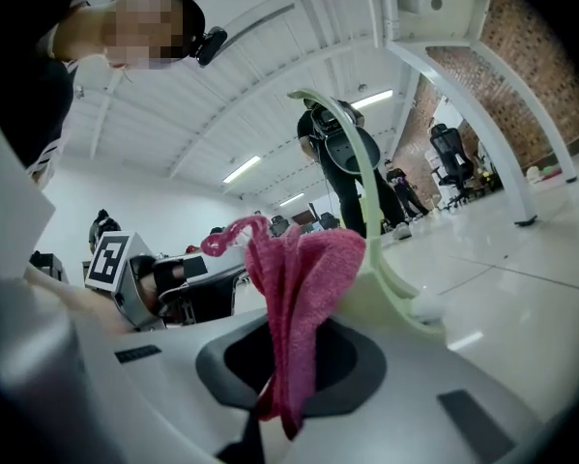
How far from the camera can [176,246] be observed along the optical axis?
267.9cm

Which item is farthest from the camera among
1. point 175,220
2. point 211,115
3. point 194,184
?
point 194,184

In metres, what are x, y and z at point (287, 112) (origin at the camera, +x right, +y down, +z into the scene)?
(-0.050, -2.531, 2.594)

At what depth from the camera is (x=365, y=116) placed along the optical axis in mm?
3010

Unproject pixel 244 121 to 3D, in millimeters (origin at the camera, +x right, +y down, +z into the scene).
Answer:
(-930, -2261, 2502)

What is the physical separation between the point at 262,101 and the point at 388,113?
3.414 metres

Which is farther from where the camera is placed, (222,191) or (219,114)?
(222,191)

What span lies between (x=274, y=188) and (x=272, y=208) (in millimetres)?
1305

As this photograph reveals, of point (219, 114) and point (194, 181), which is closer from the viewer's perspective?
point (219, 114)

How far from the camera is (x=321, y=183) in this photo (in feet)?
20.621

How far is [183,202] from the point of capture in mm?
3149

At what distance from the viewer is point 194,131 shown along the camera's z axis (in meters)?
2.300

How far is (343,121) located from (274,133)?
370.7 centimetres

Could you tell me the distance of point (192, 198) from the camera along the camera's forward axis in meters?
3.433

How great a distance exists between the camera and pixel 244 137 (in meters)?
2.932

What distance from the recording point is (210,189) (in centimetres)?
408.6

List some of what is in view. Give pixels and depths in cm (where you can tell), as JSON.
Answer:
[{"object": "cloth", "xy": [297, 286]}, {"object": "brush handle", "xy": [369, 195], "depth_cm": 13.8}]

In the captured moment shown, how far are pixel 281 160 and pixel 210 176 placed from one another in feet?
7.070
